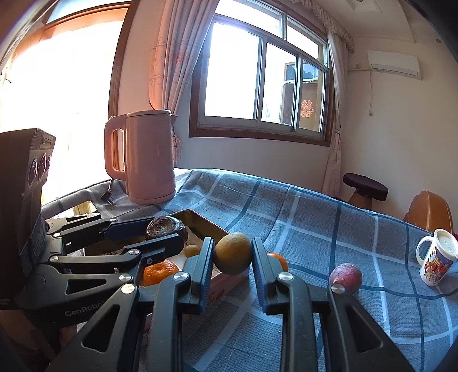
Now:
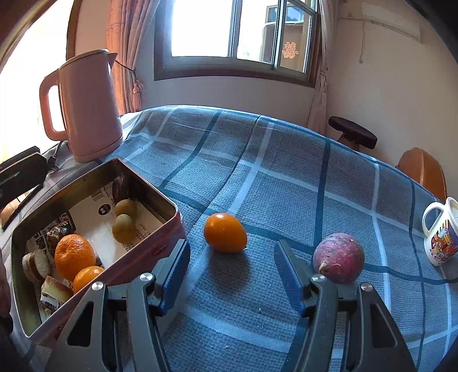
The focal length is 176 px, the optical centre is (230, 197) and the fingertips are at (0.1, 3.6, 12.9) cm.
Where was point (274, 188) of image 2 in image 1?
[301, 240]
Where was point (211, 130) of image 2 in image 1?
[254, 196]
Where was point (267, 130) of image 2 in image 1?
[295, 198]
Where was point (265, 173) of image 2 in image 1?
[294, 229]
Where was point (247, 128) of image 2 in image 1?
[281, 195]
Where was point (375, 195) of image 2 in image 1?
[375, 240]
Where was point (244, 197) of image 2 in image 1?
[282, 245]
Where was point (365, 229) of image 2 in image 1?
[366, 264]
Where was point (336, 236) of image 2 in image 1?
[342, 265]
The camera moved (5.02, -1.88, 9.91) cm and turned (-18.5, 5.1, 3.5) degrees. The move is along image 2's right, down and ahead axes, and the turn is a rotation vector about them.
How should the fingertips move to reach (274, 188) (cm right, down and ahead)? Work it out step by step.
In image 1: (301, 240)
Lens distortion: too large to triangulate
Depth by eye ≈ 23.8 cm
Right of the camera = (x − centre x) × depth ÷ focal length = (274 − 230) × 23.8 ÷ 176 = 6.0 cm
Down from the camera = (y − centre y) × depth ÷ focal length = (188 − 197) × 23.8 ÷ 176 = -1.2 cm
Offset = (right, down, depth) − fingertips = (6.0, -1.2, 23.8) − (0.1, 3.6, 12.9) = (5.9, -4.8, 10.9) cm
Would closing now pinch that exact spot? no
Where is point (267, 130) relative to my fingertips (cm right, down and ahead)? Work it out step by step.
In image 1: (295, 198)
Lens distortion: too large to triangulate
Depth by eye ≈ 28.4 cm
Right of the camera ≈ 6.3 cm
Down from the camera ≈ -11.4 cm
Offset = (right, down, depth) − fingertips = (6.3, -11.4, 28.4) − (0.1, 3.6, 12.9) = (6.2, -15.0, 15.5) cm
Would closing now pinch that exact spot? no
